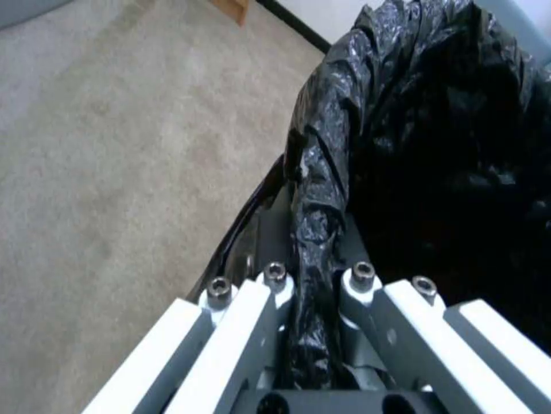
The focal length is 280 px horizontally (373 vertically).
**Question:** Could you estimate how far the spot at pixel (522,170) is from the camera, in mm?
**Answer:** 183 mm.

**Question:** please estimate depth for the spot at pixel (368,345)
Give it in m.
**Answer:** 0.086 m.

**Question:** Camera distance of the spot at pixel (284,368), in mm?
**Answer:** 87 mm.

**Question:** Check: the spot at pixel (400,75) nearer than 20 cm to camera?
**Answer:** Yep.

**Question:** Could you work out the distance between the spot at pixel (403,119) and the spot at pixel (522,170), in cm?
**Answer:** 8.7 cm.

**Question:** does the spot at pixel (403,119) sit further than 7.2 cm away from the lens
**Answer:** Yep.

